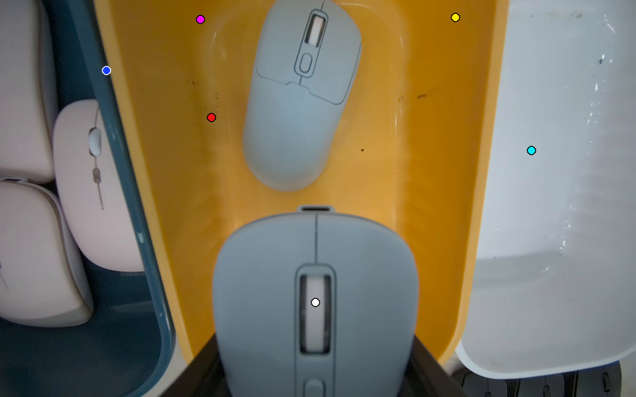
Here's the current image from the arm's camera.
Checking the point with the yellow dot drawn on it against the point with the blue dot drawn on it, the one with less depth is the point with the blue dot drawn on it.
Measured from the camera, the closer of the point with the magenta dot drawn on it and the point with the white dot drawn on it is the point with the white dot drawn on it.
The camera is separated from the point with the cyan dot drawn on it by 0.179 m.
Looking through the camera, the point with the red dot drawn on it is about 0.150 m away.
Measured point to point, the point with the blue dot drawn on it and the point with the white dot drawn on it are 0.112 m apart.
